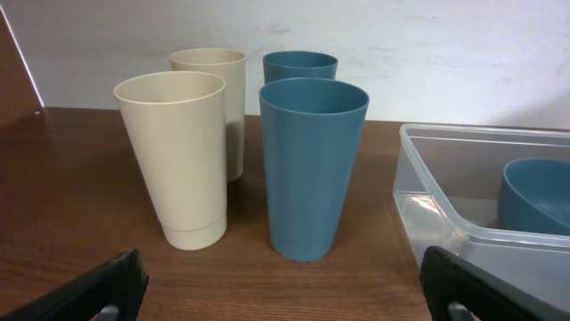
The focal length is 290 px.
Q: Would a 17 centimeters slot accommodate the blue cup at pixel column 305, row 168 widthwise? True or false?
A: True.
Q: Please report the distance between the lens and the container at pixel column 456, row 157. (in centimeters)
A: 36.4 centimeters.
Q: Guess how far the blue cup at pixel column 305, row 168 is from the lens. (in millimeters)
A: 228 millimeters.
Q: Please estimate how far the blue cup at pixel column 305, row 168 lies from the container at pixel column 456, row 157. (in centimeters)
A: 24.3 centimeters.
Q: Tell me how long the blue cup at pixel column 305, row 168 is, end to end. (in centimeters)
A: 18.0 centimeters.
